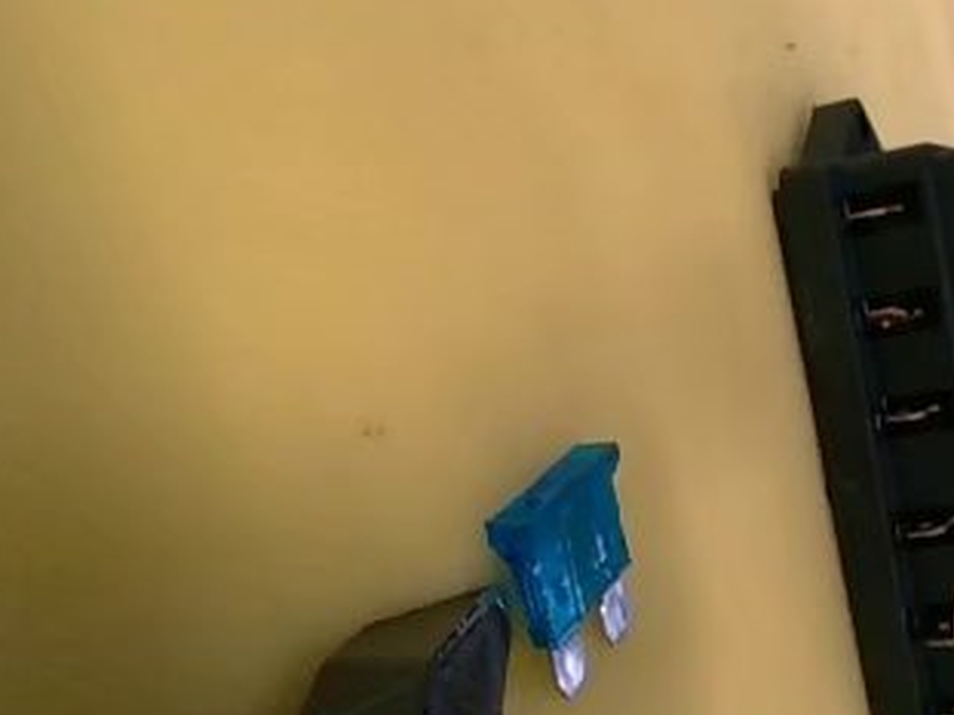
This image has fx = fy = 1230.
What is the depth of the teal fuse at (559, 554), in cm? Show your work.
Real size ≈ 2.0 cm
Opposite edges: (549, 469), (576, 695)
Size in pixels = √((576 - 549)² + (695 - 469)²) = 228 px
Distance = focal length × real size / size in pixels = 1230 × 2.0 / 228 = 10.8 cm
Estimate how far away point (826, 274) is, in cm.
17.4
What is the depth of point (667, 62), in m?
0.149
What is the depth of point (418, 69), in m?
0.102
